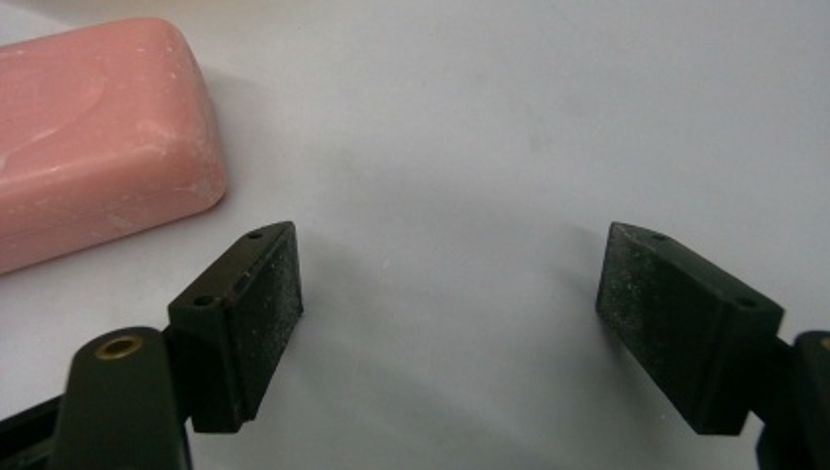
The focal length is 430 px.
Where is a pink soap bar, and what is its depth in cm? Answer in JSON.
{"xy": [114, 167], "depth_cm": 9.1}
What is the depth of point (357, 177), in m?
0.12
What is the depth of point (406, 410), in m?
0.09
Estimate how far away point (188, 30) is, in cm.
14.9
